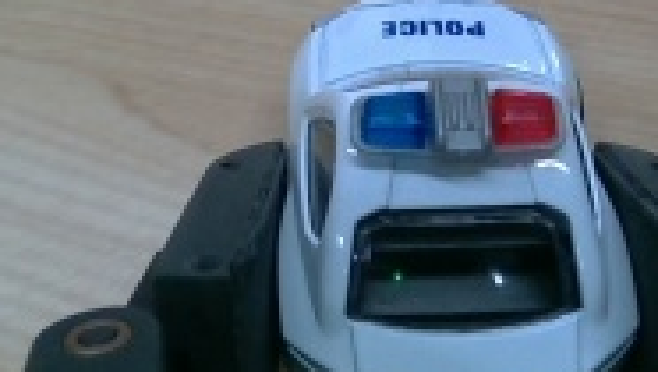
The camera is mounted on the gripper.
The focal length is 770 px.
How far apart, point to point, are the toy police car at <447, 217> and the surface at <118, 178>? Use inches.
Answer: 2.5 in.
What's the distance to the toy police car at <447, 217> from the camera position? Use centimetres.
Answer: 7.5 cm.
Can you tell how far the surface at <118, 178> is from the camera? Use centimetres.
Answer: 12.0 cm.
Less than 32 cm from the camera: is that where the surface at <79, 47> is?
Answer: Yes.
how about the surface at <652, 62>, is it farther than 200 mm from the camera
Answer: No.
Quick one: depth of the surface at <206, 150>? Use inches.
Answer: 4.8 in.
